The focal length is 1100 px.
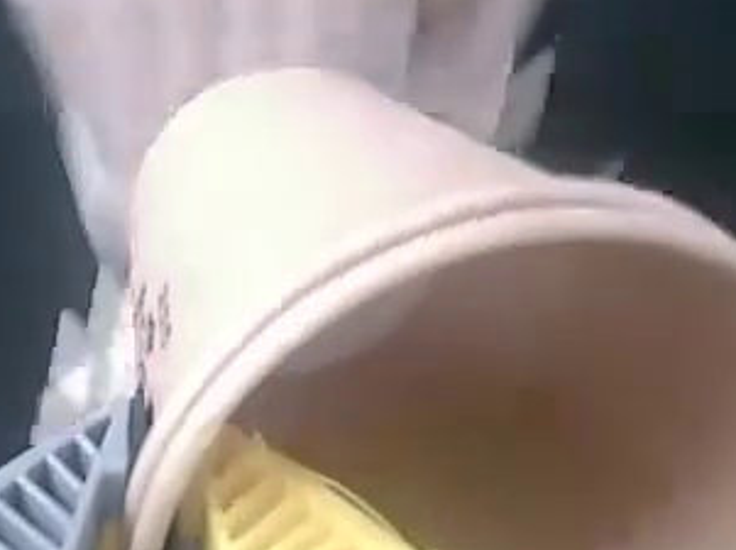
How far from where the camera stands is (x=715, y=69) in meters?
0.379

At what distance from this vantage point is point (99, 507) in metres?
0.113

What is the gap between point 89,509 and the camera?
0.356ft

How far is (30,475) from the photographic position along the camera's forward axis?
0.113 m

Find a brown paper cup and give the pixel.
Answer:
(478, 419)

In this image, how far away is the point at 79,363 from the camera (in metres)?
0.345

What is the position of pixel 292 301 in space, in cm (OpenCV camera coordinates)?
(-0.8, 0.3, 11.2)

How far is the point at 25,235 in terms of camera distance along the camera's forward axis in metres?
0.361

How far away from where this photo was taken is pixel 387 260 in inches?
4.42

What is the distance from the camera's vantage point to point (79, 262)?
0.359 metres

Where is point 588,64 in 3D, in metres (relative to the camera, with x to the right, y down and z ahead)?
(0.074, -0.071, 0.379)
